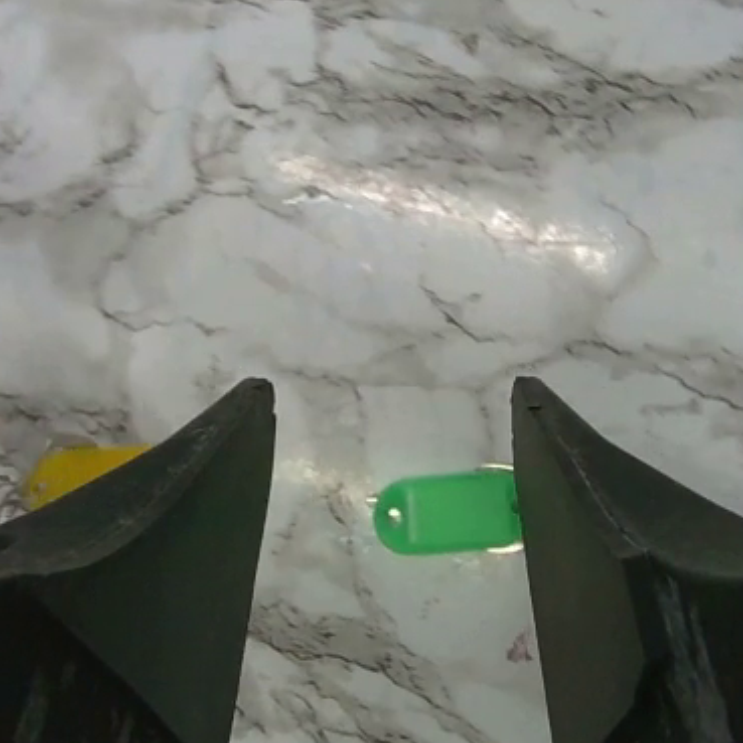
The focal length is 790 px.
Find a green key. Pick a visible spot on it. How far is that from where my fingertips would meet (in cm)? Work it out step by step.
Where the fingertips would meet: at (389, 399), depth ≈ 14.9 cm
Green key: at (468, 510), depth ≈ 22.8 cm
Ahead = object depth - fingertip depth = 22.8 - 14.9 = 7.9 cm
Right of the fingertips ≈ 1.9 cm
Down from the fingertips ≈ 4.3 cm
Distance = √(ahead² + right² + down²) = √(7.9² + 1.9² + 4.3²) = 9.2 cm
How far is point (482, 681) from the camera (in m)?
0.229
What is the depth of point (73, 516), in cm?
8.6
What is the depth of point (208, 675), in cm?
10.2
